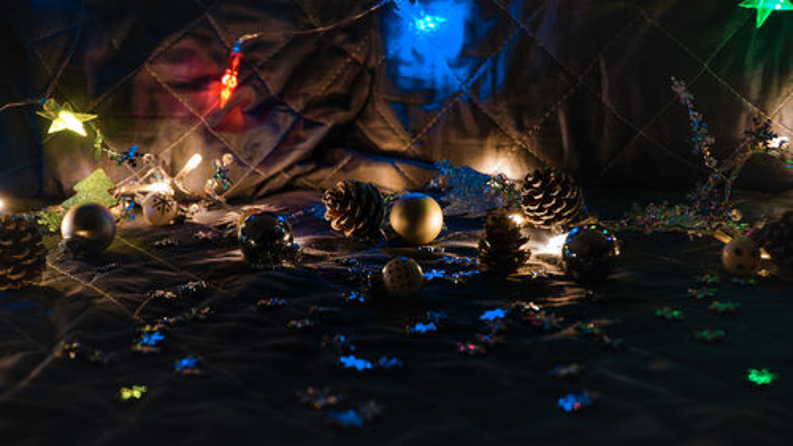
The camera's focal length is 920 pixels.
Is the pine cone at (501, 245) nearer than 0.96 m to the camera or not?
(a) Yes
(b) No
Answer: a
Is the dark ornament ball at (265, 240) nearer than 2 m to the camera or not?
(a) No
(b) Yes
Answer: b
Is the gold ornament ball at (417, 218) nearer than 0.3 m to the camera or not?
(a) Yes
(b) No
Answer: b
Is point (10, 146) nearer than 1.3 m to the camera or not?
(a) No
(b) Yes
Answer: b
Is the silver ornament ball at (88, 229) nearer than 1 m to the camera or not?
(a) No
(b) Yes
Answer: b
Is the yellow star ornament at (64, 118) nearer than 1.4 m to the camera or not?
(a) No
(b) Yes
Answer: b
